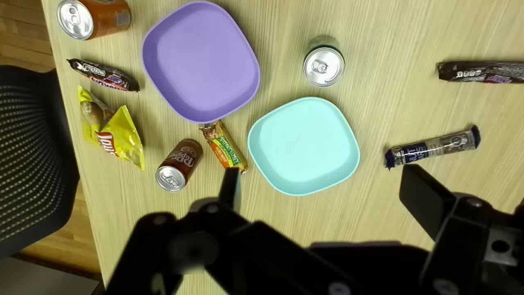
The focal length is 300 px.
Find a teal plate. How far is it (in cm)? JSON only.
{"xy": [304, 146], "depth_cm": 57.3}
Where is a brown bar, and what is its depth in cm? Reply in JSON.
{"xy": [483, 72], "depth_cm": 45.4}
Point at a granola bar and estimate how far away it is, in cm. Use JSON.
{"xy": [225, 146], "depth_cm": 56.9}
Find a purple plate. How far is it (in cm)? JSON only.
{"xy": [200, 61], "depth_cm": 52.2}
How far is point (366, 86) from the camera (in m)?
0.508
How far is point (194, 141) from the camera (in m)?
0.597
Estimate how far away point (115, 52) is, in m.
0.537
